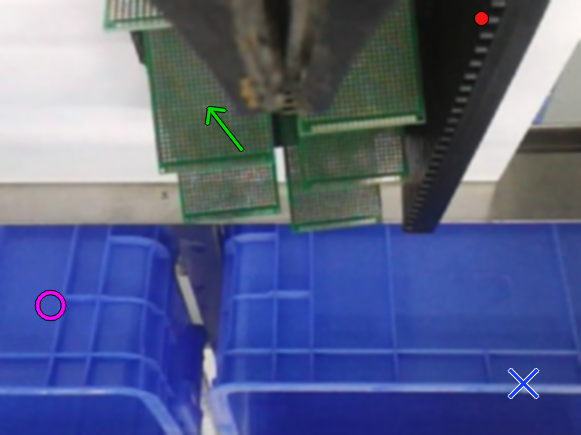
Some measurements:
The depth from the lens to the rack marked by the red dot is 10.7 inches.
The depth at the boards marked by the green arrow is 14.4 inches.
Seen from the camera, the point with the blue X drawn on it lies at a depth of 20.2 inches.
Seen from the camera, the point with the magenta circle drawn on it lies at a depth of 22.1 inches.
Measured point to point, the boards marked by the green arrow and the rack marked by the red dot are 5.7 inches apart.
